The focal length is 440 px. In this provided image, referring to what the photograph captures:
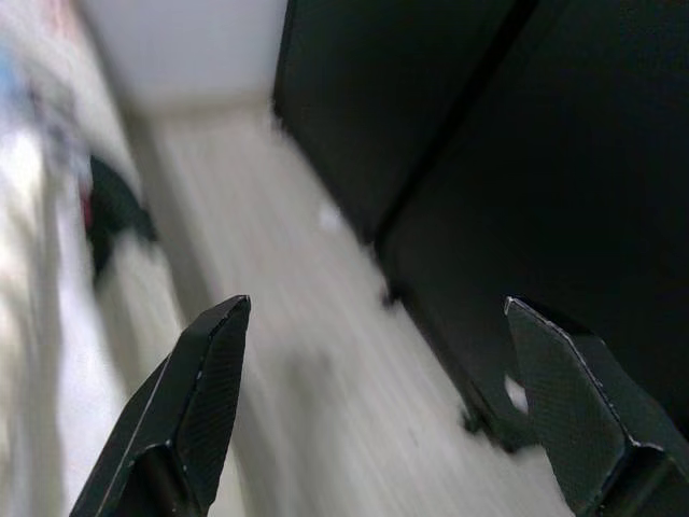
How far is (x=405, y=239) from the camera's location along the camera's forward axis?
2.690ft

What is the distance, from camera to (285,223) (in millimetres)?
1009

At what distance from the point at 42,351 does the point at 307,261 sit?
73.0 cm

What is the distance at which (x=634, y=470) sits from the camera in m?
0.067

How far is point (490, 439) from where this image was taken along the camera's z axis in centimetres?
85.2

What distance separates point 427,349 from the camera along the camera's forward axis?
0.934 m

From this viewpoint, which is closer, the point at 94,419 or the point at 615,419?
the point at 615,419

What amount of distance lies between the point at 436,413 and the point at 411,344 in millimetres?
146

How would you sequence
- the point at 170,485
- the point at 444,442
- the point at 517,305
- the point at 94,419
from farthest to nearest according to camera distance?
the point at 444,442 > the point at 94,419 > the point at 517,305 > the point at 170,485

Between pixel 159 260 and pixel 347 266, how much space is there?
0.569 meters

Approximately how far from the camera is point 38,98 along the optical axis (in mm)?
422

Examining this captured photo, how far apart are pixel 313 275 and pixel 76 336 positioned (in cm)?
68.6

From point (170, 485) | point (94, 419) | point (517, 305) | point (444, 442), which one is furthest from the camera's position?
point (444, 442)

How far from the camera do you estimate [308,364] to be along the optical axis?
828mm

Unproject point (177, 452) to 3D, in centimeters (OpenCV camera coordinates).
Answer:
(-2.5, 3.1, 6.6)

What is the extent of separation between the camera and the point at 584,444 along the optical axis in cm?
7.6

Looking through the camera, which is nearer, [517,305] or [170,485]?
[170,485]

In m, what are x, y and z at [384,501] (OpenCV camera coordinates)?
(0.069, 0.422, 0.732)

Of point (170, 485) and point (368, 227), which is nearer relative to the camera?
point (170, 485)

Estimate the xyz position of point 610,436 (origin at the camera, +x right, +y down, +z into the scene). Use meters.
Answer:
(0.043, 0.030, 0.069)

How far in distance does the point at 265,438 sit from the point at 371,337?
0.295 meters

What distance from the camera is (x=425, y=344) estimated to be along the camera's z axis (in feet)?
3.032
